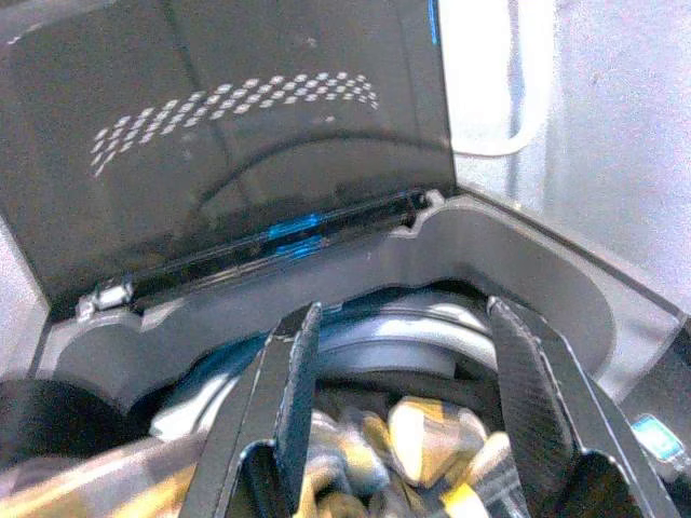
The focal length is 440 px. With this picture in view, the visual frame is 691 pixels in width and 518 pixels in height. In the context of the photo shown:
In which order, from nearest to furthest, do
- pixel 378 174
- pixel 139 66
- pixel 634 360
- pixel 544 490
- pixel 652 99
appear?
pixel 544 490, pixel 634 360, pixel 139 66, pixel 378 174, pixel 652 99

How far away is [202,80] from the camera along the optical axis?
35.2 centimetres

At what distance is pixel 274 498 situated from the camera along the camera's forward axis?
7.1cm

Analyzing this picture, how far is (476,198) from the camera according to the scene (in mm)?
466

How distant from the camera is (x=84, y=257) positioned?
374 mm

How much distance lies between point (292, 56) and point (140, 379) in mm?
320

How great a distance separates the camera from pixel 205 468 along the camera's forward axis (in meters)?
0.067

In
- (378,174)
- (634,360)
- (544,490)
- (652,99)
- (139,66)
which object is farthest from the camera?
(652,99)

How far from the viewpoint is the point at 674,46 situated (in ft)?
1.824

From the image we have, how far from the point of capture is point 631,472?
6.3cm

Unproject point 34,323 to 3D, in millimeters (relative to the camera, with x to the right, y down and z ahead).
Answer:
(-263, 55, 365)

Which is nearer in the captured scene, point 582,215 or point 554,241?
point 554,241

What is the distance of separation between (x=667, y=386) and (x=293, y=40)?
1.171 feet

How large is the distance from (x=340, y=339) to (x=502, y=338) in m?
0.406

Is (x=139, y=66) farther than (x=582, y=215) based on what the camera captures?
No

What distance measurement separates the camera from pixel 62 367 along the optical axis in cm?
34.6

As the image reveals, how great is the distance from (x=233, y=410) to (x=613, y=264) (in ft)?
1.084

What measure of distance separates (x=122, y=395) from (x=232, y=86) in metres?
0.289

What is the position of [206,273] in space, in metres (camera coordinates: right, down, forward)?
(-0.139, 0.016, 0.429)

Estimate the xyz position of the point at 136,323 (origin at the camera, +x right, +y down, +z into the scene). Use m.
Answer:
(-0.189, 0.058, 0.390)

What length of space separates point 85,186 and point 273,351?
0.339 m

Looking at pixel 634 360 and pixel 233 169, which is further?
pixel 233 169

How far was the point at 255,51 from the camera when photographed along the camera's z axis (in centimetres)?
35.8
